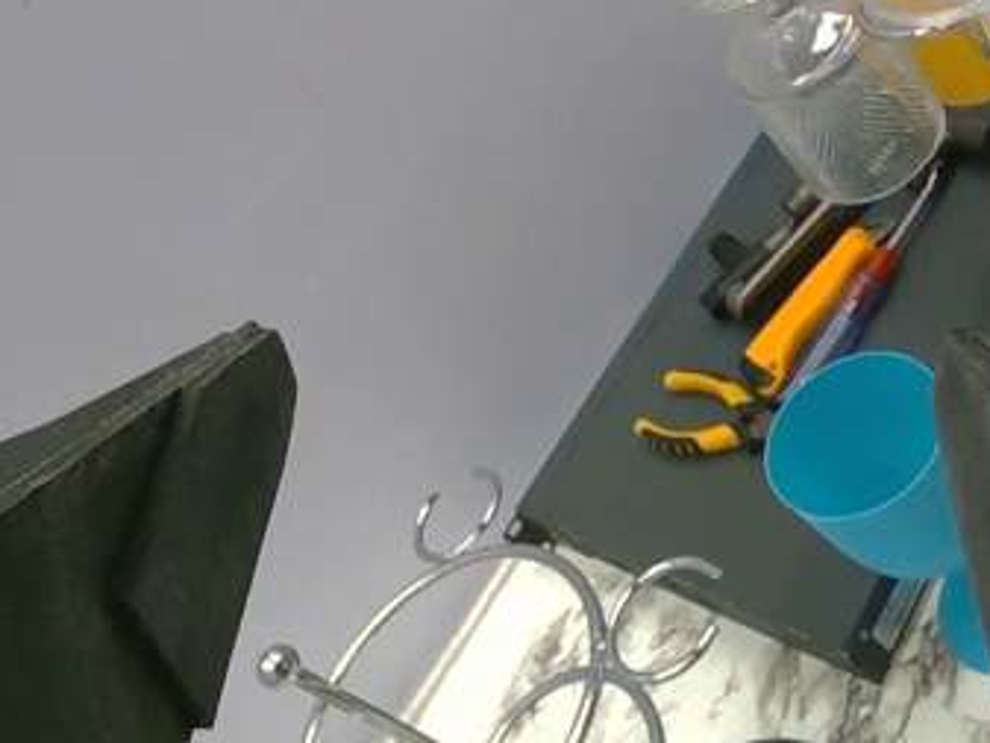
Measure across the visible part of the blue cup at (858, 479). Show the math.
Actual size: about 9.0 cm
Edge pixels: (838, 363), (875, 571)
Size in the image = sqrt((875 - 838)^2 + (571 - 363)^2) = 211 px
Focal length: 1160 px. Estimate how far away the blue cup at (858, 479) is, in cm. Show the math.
Depth = focal length * actual size / size in the image = 1160 * 9.0 / 211 = 49.5 cm
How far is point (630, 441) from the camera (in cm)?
75.5
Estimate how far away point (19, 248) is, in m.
0.614
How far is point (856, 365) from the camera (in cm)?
51.3
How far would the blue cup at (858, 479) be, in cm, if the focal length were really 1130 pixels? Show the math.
Depth = focal length * actual size / size in the image = 1130 * 9.0 / 211 = 48.2 cm
